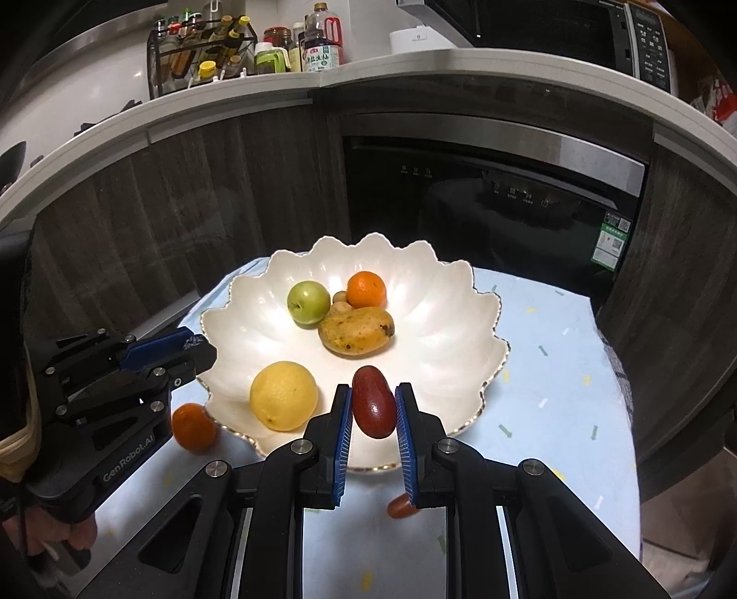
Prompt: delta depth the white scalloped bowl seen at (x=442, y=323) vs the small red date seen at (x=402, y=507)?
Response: 12.8 cm

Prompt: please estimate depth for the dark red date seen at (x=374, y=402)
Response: 10.9 cm

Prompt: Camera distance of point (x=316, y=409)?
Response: 23.9 cm

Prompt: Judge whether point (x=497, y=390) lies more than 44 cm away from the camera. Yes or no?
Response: no

